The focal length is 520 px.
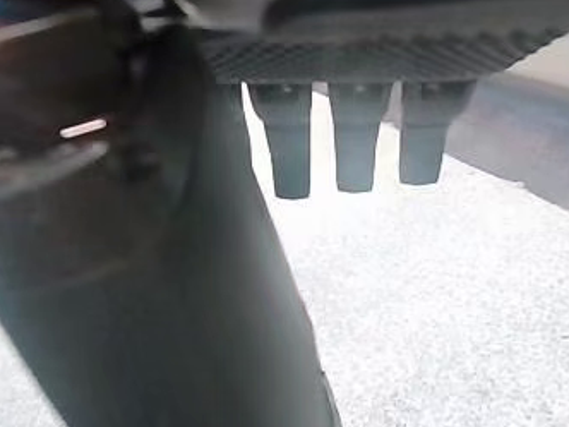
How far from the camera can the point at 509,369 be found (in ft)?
1.539

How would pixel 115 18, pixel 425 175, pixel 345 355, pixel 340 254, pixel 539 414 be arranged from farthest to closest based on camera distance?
pixel 340 254 > pixel 345 355 > pixel 539 414 > pixel 425 175 > pixel 115 18

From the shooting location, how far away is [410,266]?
0.614 meters

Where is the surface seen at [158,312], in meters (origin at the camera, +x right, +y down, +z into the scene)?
(-0.016, 0.013, 0.067)

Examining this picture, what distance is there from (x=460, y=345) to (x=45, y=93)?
1.679ft

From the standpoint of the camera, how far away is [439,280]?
583mm

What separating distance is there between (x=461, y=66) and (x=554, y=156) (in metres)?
0.715

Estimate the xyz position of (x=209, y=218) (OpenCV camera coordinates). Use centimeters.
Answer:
(-1.0, 0.1, 6.7)

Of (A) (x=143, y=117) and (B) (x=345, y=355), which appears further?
(B) (x=345, y=355)

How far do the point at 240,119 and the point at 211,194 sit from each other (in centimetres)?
1.5

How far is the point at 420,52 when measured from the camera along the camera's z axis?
2.72 inches

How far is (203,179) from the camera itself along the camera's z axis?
0.215 feet

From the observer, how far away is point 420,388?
48.2 cm

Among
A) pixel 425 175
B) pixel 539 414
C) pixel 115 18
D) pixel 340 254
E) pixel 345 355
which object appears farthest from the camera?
pixel 340 254

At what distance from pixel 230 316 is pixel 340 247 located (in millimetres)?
612

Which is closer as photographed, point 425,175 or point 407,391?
point 425,175

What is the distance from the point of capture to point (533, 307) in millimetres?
515

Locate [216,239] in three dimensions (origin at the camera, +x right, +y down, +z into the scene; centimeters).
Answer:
(-0.9, 0.3, 6.8)

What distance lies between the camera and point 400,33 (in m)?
0.062

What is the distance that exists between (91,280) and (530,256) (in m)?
0.592

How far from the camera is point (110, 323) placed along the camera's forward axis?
0.065m

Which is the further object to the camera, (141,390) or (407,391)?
(407,391)
